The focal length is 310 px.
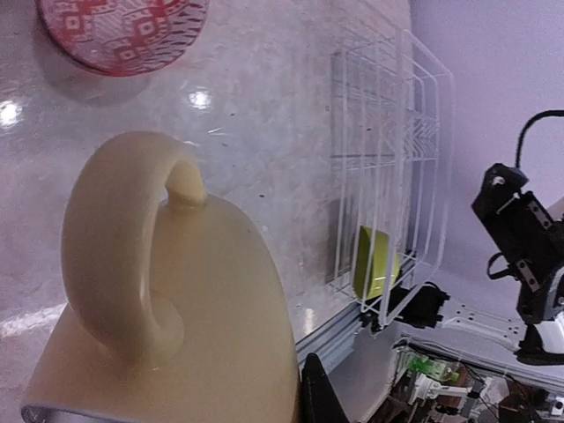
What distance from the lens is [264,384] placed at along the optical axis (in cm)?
6.1

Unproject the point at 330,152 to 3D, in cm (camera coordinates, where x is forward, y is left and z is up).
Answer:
(43.7, -6.8, 8.5)

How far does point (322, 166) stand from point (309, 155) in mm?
32

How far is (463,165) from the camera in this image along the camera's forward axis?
0.681 meters

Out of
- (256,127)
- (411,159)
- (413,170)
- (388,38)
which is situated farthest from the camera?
(413,170)

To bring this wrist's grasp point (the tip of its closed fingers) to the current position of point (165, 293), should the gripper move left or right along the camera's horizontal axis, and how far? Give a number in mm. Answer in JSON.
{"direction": "left", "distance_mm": 28}

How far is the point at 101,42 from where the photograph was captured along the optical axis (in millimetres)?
164

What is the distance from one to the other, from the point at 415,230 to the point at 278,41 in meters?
0.646

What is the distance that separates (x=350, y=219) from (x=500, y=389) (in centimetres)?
77.1

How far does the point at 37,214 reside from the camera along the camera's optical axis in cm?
17.9

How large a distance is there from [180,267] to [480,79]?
806mm

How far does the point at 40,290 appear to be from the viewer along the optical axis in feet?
0.606

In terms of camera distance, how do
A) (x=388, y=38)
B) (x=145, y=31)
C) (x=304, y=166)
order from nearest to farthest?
(x=145, y=31), (x=304, y=166), (x=388, y=38)

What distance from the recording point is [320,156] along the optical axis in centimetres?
42.0

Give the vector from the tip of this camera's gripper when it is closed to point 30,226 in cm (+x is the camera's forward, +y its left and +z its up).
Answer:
(8.2, 18.6, 4.1)

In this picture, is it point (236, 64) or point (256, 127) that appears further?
point (256, 127)

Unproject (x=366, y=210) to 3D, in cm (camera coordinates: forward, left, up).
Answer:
(55.0, -15.0, 0.4)

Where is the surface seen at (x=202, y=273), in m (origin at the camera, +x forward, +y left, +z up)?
(0.075, 0.020, -0.015)

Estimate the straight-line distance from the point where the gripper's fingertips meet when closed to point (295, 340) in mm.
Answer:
388

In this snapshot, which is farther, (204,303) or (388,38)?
(388,38)

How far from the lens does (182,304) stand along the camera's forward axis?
0.213 ft

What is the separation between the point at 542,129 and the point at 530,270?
0.530 m

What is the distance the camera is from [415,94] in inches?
26.29

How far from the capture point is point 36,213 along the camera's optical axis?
0.179 meters

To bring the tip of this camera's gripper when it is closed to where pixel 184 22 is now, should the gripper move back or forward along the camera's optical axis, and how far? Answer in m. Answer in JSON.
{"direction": "forward", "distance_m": 0.087}

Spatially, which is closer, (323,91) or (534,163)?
(323,91)

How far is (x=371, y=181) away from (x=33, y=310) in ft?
1.731
